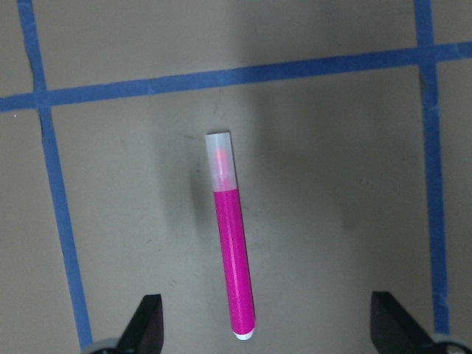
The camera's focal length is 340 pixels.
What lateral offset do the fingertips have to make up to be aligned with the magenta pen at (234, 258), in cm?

Left: 1.5 cm

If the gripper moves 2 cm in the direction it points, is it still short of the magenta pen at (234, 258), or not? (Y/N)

Y

